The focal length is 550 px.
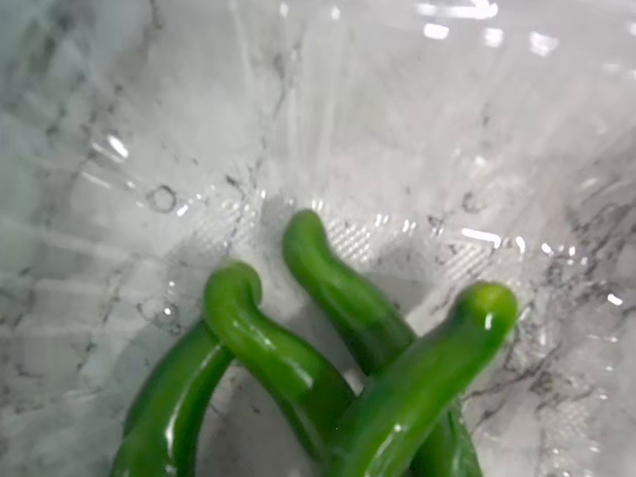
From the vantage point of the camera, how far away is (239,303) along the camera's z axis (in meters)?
0.10

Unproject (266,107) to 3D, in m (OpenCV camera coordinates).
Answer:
(-0.010, -0.023, 0.111)

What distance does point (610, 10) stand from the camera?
118mm

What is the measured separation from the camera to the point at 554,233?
11.3cm

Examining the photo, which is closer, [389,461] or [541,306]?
[389,461]

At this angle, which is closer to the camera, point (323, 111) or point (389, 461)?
point (389, 461)

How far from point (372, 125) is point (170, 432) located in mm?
68

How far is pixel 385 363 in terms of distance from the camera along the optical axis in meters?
0.10

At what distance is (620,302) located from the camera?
11.3cm

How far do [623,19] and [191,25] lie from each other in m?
0.09

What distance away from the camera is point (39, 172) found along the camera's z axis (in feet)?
0.35

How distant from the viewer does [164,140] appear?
4.31 inches

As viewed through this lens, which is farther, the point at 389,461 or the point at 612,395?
the point at 612,395

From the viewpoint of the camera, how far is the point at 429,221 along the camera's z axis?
111mm

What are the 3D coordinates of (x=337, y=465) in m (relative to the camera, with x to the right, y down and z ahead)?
(0.003, 0.037, 0.090)

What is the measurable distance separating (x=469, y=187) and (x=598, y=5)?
0.04 m

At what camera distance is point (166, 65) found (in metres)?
0.11

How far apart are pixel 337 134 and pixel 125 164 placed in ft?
0.14

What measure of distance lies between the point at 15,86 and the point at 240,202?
46mm

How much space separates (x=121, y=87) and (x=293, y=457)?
0.246ft

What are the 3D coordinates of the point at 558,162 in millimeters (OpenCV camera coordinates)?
(48, -13, 114)
